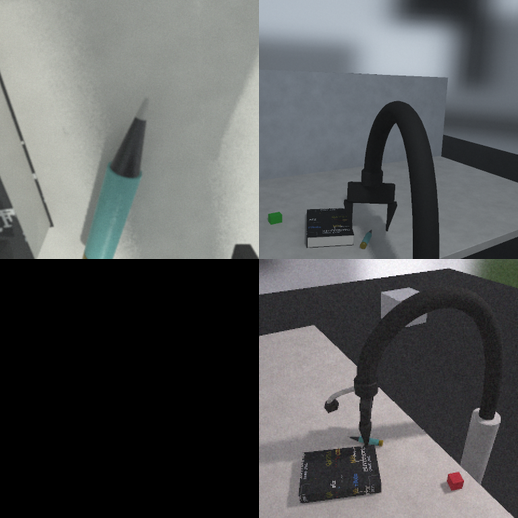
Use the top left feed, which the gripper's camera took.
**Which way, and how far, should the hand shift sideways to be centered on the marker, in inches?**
left: 0.1

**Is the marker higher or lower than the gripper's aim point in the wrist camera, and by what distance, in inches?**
up: 0.6

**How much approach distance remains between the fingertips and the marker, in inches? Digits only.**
0.8

